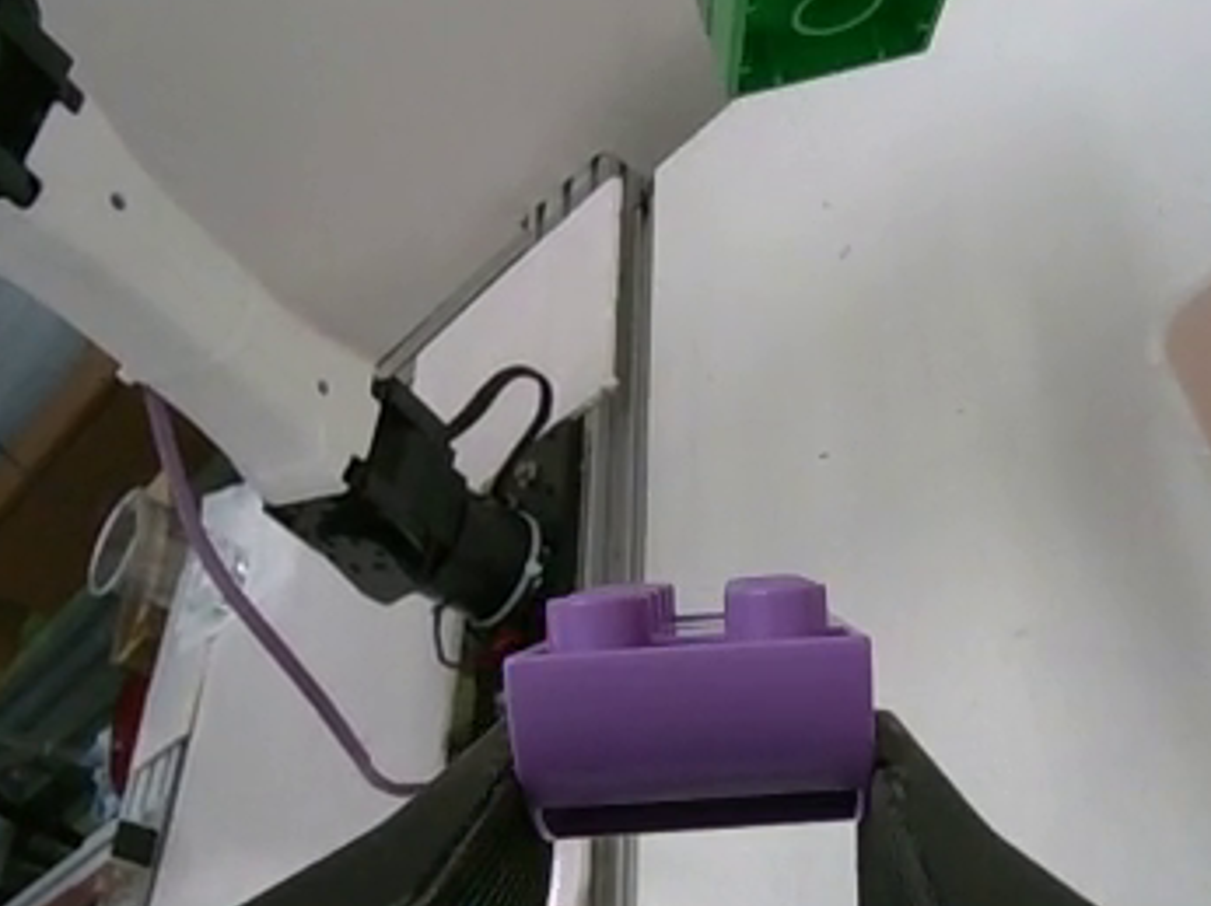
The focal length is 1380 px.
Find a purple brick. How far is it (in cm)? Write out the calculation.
Location: (691, 701)
Endpoints: (506, 717), (873, 694)
Apparent size = sqrt((873 - 506)^2 + (717 - 694)^2) = 368 px
Physical size: about 3.1 cm
Distance = focal length * physical size / apparent size = 1380 * 3.1 / 368 = 11.6 cm
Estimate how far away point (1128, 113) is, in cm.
55.9
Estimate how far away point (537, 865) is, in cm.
13.2
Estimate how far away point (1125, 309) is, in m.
0.513
